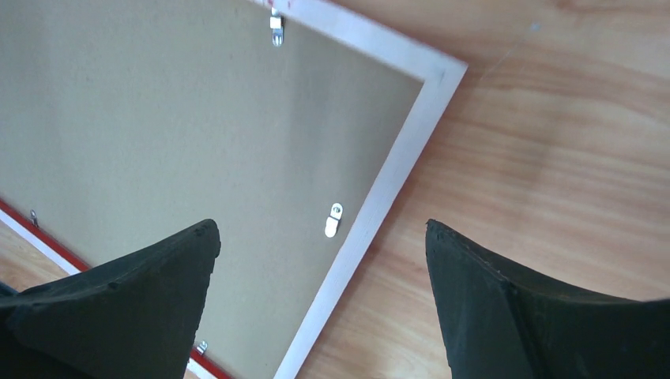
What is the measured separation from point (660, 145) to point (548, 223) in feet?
0.198

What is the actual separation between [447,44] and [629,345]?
0.168 meters

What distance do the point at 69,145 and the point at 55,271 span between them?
0.595ft

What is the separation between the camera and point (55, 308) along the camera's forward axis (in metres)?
0.063

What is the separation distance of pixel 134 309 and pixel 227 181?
0.183 meters

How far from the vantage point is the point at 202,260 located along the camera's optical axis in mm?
131

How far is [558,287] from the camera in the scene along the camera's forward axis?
7.6cm

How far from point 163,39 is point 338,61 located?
135 millimetres

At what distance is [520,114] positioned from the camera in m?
0.178

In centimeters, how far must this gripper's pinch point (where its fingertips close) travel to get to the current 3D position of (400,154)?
8.1

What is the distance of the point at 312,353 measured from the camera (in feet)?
0.925

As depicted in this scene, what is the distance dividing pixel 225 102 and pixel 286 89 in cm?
5.0

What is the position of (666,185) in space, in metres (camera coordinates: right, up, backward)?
(0.162, 0.001, -0.163)

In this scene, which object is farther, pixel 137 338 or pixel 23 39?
pixel 23 39

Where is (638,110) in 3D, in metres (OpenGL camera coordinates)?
(0.145, 0.037, -0.159)

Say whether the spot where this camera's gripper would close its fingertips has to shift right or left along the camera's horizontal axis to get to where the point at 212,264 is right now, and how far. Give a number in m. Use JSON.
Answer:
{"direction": "left", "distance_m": 0.044}

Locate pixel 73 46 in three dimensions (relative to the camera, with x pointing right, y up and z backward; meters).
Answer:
(-0.217, 0.119, -0.281)

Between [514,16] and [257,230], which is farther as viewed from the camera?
[257,230]

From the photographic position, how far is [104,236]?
342mm

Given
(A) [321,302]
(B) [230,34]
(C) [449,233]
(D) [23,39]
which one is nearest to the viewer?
(C) [449,233]

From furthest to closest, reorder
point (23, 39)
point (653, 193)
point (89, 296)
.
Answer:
point (23, 39) > point (653, 193) > point (89, 296)

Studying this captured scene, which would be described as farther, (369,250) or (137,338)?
(369,250)

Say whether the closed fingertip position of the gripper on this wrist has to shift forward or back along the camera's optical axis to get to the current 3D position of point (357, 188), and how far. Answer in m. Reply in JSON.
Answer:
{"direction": "forward", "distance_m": 0.075}

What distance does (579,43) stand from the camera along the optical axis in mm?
160

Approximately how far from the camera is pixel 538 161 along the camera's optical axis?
0.180 metres

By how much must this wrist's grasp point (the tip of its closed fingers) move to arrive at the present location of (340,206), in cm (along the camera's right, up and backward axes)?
(1.2, 0.5, -8.4)

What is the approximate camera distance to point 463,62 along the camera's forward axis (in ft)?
0.593
